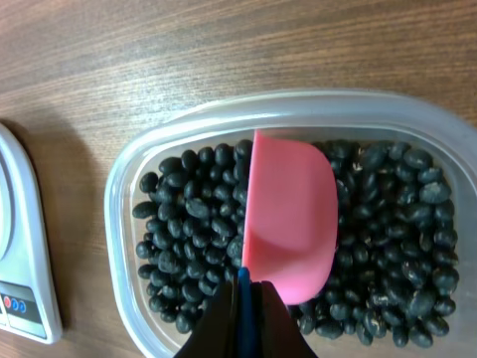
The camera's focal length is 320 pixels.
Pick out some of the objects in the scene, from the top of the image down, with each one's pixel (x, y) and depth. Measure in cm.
- black bean: [415, 158]; 12.4 cm
- black bean: [148, 183]; 15.1 cm
- black bean: [433, 192]; 12.3 cm
- black bean: [197, 208]; 15.0 cm
- black bean: [144, 210]; 15.4 cm
- black bean: [447, 239]; 12.4 cm
- black bean: [421, 301]; 12.9 cm
- black bean: [444, 306]; 12.9 cm
- black bean: [374, 323]; 13.9 cm
- black bean: [327, 328]; 14.8 cm
- black bean: [417, 334]; 13.4 cm
- black bean: [399, 335]; 13.7 cm

